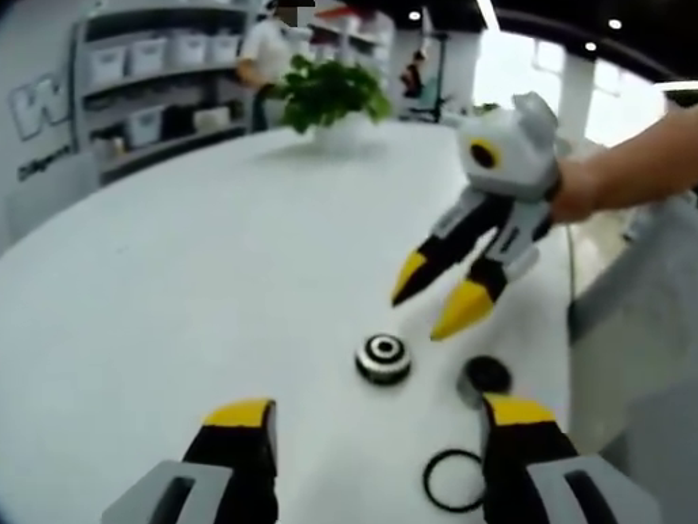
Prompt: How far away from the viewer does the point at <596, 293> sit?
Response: 23.3 centimeters.

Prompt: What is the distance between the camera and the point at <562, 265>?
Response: 33.6 centimeters.

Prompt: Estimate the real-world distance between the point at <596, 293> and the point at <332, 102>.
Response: 72.8 centimeters.

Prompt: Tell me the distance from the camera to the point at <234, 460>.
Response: 6.5 centimeters.

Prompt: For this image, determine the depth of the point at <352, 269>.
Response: 32.6 centimeters.

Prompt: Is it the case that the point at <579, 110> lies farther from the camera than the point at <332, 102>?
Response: Yes.

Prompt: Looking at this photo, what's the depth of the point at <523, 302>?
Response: 27.5 centimeters.

